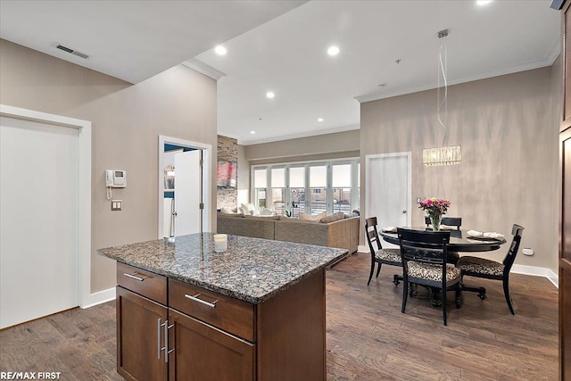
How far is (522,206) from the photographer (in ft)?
13.1

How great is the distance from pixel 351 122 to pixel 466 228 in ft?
12.9

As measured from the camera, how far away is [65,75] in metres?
2.70

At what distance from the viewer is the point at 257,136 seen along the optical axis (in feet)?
28.8

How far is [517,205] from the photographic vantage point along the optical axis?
403 cm

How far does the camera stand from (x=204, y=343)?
1.21 meters

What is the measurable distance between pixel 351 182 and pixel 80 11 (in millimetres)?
7103

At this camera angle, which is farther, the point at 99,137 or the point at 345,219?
the point at 345,219

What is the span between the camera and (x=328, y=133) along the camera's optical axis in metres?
7.93

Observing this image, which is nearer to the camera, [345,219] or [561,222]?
[561,222]

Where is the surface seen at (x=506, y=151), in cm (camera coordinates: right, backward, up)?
(347, -409, 62)

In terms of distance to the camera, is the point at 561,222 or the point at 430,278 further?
the point at 430,278

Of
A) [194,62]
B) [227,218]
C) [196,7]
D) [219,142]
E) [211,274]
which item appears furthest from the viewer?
[219,142]

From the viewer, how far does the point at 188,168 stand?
4258mm

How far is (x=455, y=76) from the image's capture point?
4305mm

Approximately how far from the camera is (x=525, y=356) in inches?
79.0

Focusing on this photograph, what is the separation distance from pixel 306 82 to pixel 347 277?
3293 millimetres

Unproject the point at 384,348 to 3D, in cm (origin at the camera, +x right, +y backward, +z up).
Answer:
(81, -213, -129)

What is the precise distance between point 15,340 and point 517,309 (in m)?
4.82

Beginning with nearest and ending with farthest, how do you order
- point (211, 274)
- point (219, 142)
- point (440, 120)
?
point (211, 274) → point (440, 120) → point (219, 142)

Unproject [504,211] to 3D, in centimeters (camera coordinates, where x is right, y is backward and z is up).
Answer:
(345, -411, -34)

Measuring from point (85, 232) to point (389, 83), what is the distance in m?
4.97

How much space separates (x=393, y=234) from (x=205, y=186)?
2790mm
